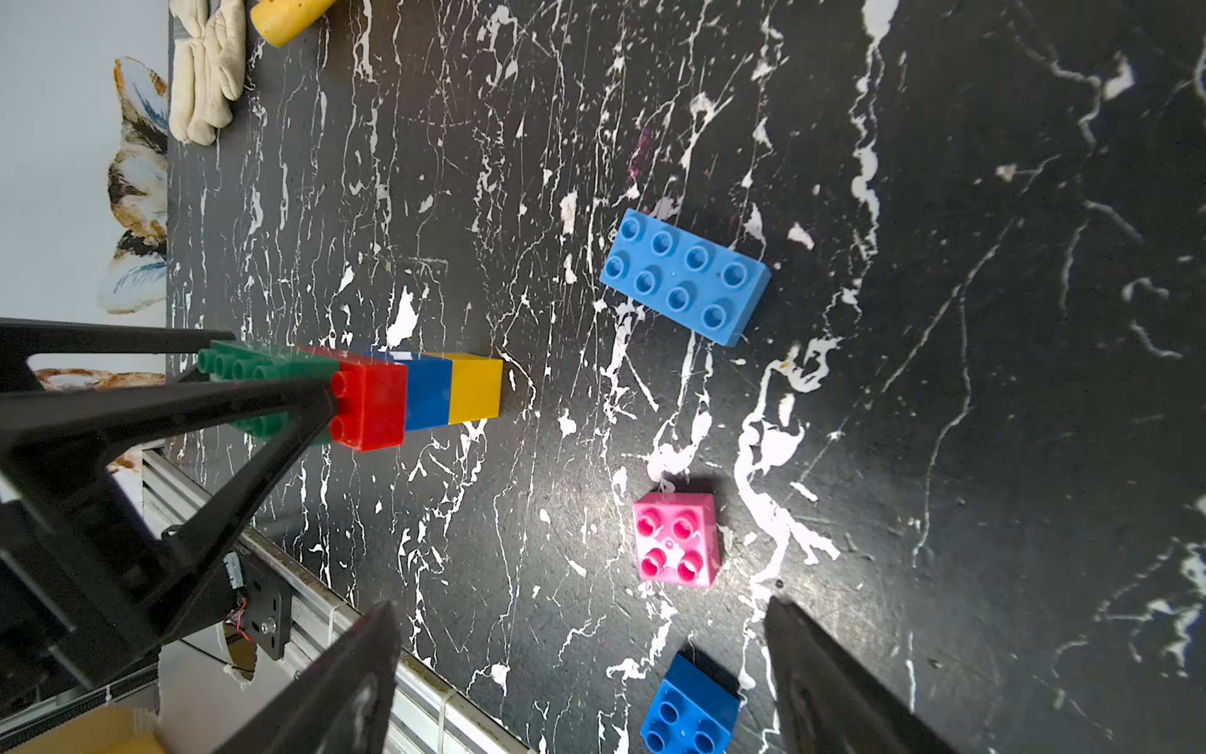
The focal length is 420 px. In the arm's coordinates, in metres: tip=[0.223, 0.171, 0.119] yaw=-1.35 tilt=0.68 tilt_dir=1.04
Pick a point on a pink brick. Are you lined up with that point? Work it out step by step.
Pink brick: at (675, 539)
Going straight down, the gripper lands at: (701, 512)
Gap right in the image ~ -0.010 m
Gap up in the image ~ -0.012 m
Image right, in the arm's axes = (cos(yaw), sin(yaw)) = (cos(-1.35), sin(-1.35)) = (0.219, -0.976)
Image up, in the arm's axes = (-sin(yaw), cos(yaw)) = (0.976, 0.219)
Move = gap right * image right + gap up * image up = -0.010 * (0.219, -0.976) + (-0.012) * (0.976, 0.219) = (-0.014, 0.007) m
Goal = tip + move = (0.223, 0.171) + (-0.014, 0.007) = (0.209, 0.178) m
Length of the move = sqrt((-0.014)**2 + 0.007**2) = 0.016 m
Lined up (within 0.02 m)? 0.016 < 0.02, so yes
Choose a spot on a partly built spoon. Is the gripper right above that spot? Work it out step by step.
Partly built spoon: at (418, 393)
Going straight down, the gripper lands at: (701, 512)
Gap right in the image ~ -0.118 m
Gap up in the image ~ 0.044 m
Image right, in the arm's axes = (cos(yaw), sin(yaw)) = (cos(-1.35), sin(-1.35)) = (0.219, -0.976)
Image up, in the arm's axes = (-sin(yaw), cos(yaw)) = (0.976, 0.219)
Move = gap right * image right + gap up * image up = -0.118 * (0.219, -0.976) + 0.044 * (0.976, 0.219) = (0.017, 0.125) m
Goal = tip + move = (0.223, 0.171) + (0.017, 0.125) = (0.240, 0.296) m
Length of the move = sqrt(0.017**2 + 0.125**2) = 0.126 m
Lined up (within 0.02 m)? 0.126 >= 0.02, so no
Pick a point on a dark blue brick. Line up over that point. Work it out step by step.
Dark blue brick: at (689, 710)
Going straight down, the gripper lands at: (701, 512)
Gap right in the image ~ -0.005 m
Gap up in the image ~ -0.080 m
Image right, in the arm's axes = (cos(yaw), sin(yaw)) = (cos(-1.35), sin(-1.35)) = (0.219, -0.976)
Image up, in the arm's axes = (-sin(yaw), cos(yaw)) = (0.976, 0.219)
Move = gap right * image right + gap up * image up = -0.005 * (0.219, -0.976) + (-0.080) * (0.976, 0.219) = (-0.079, -0.013) m
Goal = tip + move = (0.223, 0.171) + (-0.079, -0.013) = (0.144, 0.158) m
Length of the move = sqrt((-0.079)**2 + (-0.013)**2) = 0.080 m
Lined up before the move (within 0.02 m)? 0.080 >= 0.02, so no
